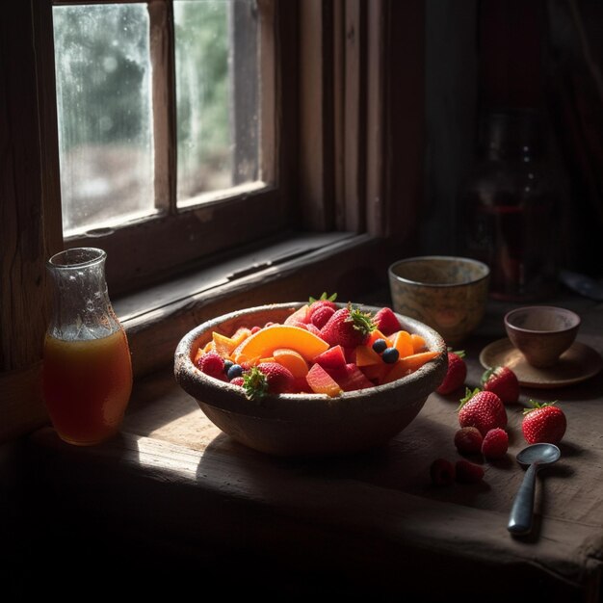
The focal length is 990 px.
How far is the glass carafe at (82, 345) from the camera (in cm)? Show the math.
Opposite edges: (87, 247), (87, 445)
Real span ≈ 22.9 cm
Apparent span = 445 - 247 = 198 px
Depth = focal length × real span / apparent span = 990 × 22.9 / 198 = 114.5 cm
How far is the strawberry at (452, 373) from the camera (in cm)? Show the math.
Opposite edges: (461, 350), (448, 395)
Real span ≈ 6.4 cm
Apparent span = √((461 - 448)² + (395 - 350)²) = 47 px
Depth = focal length × real span / apparent span = 990 × 6.4 / 47 = 134.8 cm
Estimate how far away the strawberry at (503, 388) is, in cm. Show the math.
Opposite edges: (481, 385), (519, 385)
Real span ≈ 5.0 cm
Apparent span = 519 - 481 = 38 px
Depth = focal length × real span / apparent span = 990 × 5.0 / 38 = 130.3 cm
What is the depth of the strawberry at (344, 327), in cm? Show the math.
Opposite edges: (360, 308), (331, 346)
Real span ≈ 5.6 cm
Apparent span = √((360 - 331)² + (346 - 308)²) = 48 px
Depth = focal length × real span / apparent span = 990 × 5.6 / 48 = 115.5 cm
